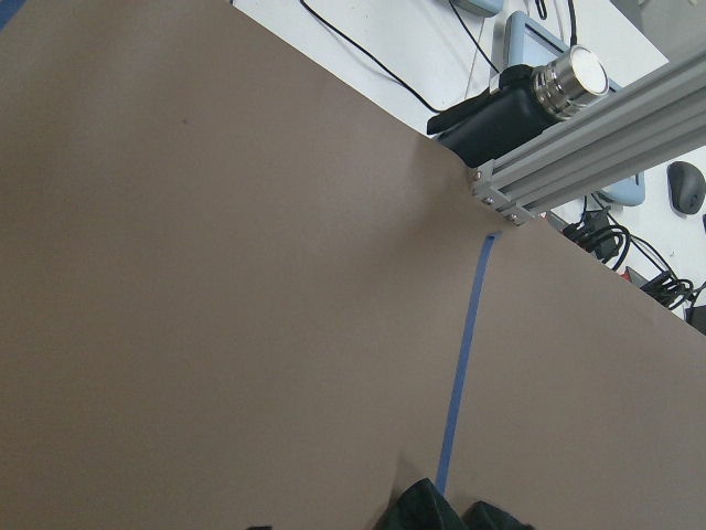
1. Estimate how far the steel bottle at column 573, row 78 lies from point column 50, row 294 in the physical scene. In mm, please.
Approximately 406 mm.
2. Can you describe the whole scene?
A large plain brown surface fills most of the view, with a strip of blue tape running across it. A metal beam comes in from the upper right, beside a black and silver cylindrical object. Behind them is a white tabletop with cables and some electronic equipment, and dark gripper tips show at the bottom edge.
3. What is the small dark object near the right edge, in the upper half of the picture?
It is a computer mouse.
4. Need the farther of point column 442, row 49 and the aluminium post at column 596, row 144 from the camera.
Point column 442, row 49.
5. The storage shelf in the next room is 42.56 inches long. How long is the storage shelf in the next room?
The storage shelf in the next room is 42.56 inches long.
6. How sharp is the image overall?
Fairly clear, slightly grainy
